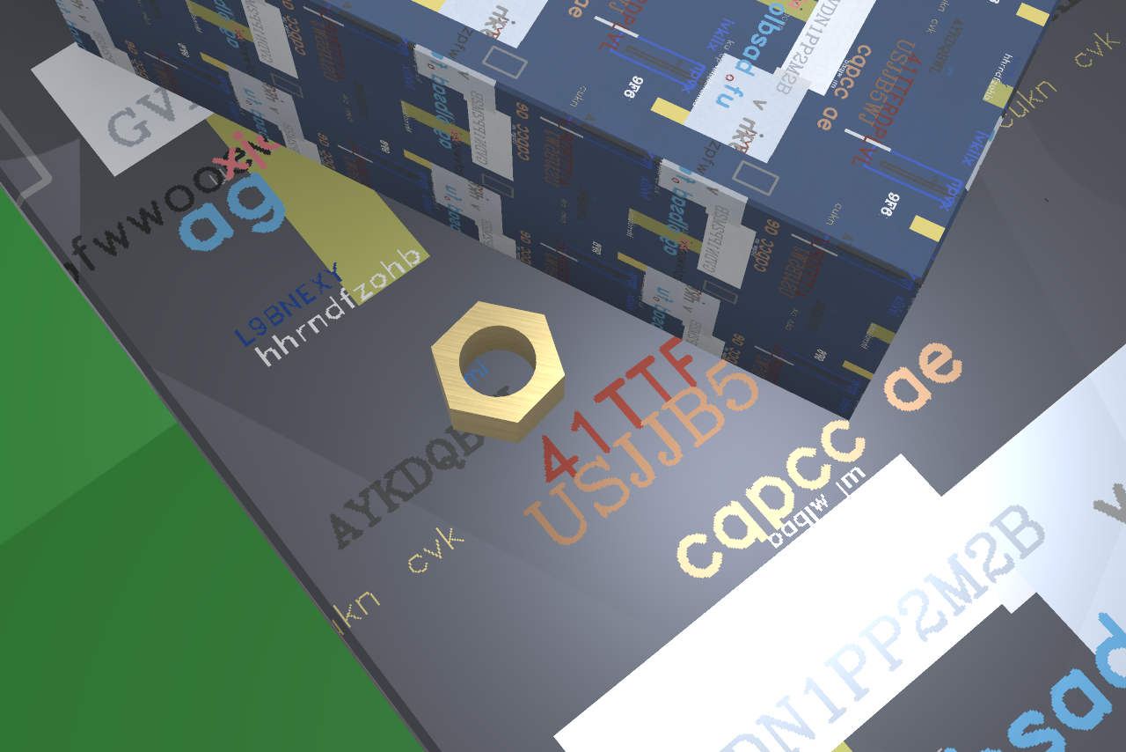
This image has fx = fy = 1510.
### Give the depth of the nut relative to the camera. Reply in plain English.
The nut lies at roughly 33.2 cm from the camera.

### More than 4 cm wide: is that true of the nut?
no

